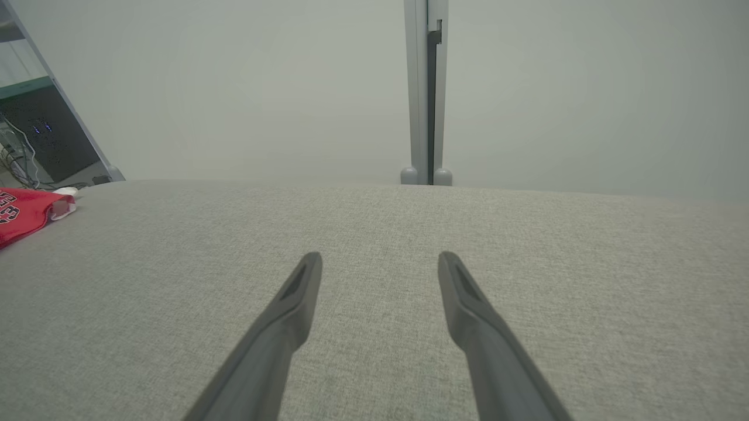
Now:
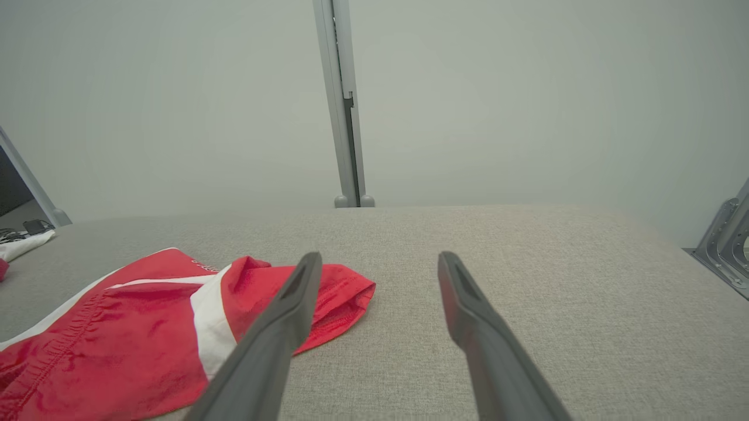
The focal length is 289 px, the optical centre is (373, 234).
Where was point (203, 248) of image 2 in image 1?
[217, 234]
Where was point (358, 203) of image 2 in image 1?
[430, 178]
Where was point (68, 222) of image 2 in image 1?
[121, 179]
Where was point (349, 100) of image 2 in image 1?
[435, 34]
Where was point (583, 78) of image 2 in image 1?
out of view
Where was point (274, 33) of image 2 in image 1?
out of view
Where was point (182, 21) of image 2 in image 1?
out of view
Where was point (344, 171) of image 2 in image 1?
[418, 137]
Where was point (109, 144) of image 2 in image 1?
[156, 95]
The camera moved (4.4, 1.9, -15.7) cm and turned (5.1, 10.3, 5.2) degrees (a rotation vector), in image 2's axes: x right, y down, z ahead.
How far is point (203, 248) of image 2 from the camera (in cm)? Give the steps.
In image 1: (217, 234)
Lens distortion: small
Corrected for the turn = (217, 234) rotated by (-5.1, -10.3, -5.2) degrees = (142, 280)
Disparity in x = 142 − 203 = -61 px
Pixels from centre = 142 − 373 = -231 px
Depth = (focal length × move right − pixels from centre × move ahead) / disparity = (289 × 4.4 − (-231) × (-15.7)) / (-61) = (1271.6 − 3626.7) / (-61) = -2355.1 / (-61) = 38.6 cm
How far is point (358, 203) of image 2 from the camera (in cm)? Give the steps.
In image 1: (430, 178)
Lens distortion: small
Corrected for the turn = (430, 178) rotated by (-5.1, -10.3, -5.2) degrees = (373, 203)
Disparity in x = 373 − 358 = 15 px
Pixels from centre = 373 − 373 = 0 px
Depth = (focal length × move right − pixels from centre × move ahead) / disparity = (289 × 4.4 − 0 × (-15.7)) / 15 = (1271.6 − 0) / 15 = 1271.6 / 15 = 84.8 cm
